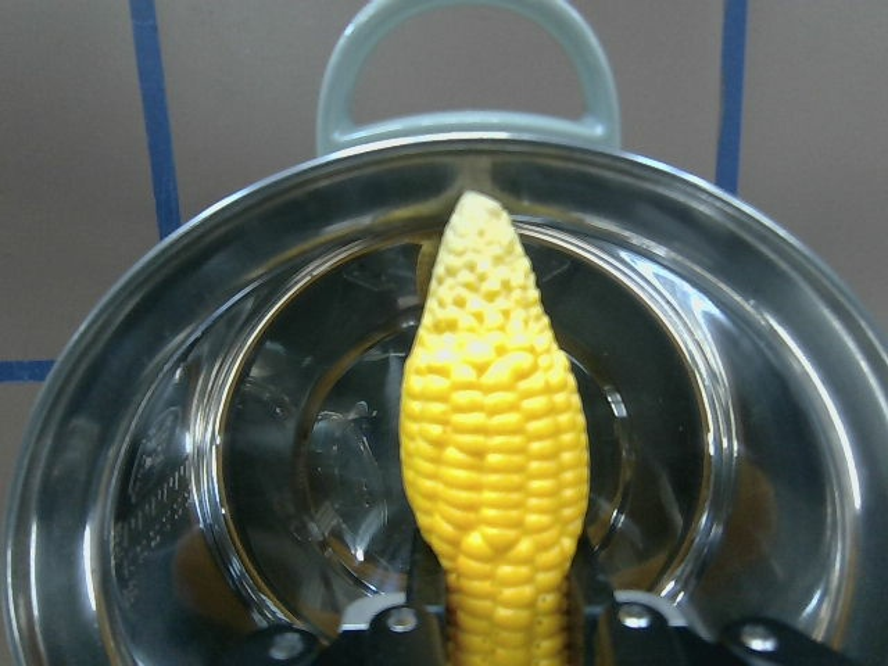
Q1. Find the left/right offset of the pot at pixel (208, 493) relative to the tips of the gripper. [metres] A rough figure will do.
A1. left: 0.10 metres

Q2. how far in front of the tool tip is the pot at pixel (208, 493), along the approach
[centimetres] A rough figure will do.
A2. around 6 centimetres

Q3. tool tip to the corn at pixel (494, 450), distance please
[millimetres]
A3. around 51 millimetres

